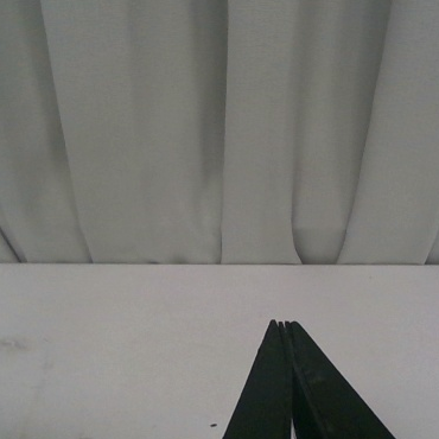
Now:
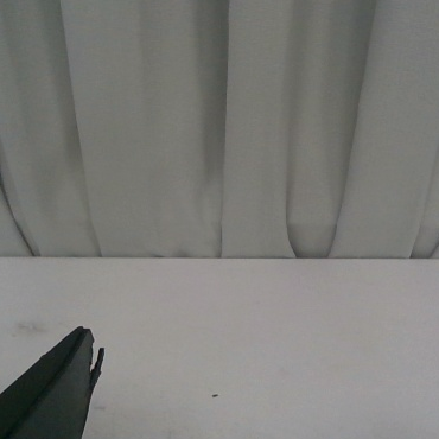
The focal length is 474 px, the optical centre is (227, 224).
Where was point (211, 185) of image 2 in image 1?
[210, 188]
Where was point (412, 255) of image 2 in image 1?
[427, 261]
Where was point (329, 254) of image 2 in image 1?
[337, 260]
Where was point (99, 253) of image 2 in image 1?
[89, 259]
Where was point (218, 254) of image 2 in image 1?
[218, 260]
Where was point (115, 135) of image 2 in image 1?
[102, 134]
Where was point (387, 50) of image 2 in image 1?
[408, 38]
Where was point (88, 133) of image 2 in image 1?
[72, 132]
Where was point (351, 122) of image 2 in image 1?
[365, 119]
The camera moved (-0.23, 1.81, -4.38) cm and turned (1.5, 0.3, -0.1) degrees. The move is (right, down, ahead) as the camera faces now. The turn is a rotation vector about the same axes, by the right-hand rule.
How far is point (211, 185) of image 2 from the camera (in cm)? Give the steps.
Match in image 1: (210, 188)
Lens distortion: small
With the camera's turn undone = (210, 188) rotated by (-1.5, -0.3, 0.1) degrees = (208, 200)
Disparity in y = 200 - 185 = 15 px
Pixels from centre = 200 - 224 = -24 px
Depth = (focal length · move down - pixels from centre · move ahead) / disparity = (474 · 1.81 - (-24) · (-4.38)) / 15 = (857.94 - 105.12) / 15 = 752.82 / 15 = 50.2 cm
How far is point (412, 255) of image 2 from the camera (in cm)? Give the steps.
Match in image 1: (427, 261)
Lens distortion: small
With the camera's turn undone = (427, 261) rotated by (-1.5, -0.3, 0.1) degrees = (424, 274)
Disparity in y = 274 - 255 = 19 px
Pixels from centre = 274 - 224 = 50 px
Depth = (focal length · move down - pixels from centre · move ahead) / disparity = (474 · 1.81 - 50 · (-4.38)) / 19 = (857.94 - (-219)) / 19 = 1076.94 / 19 = 56.7 cm
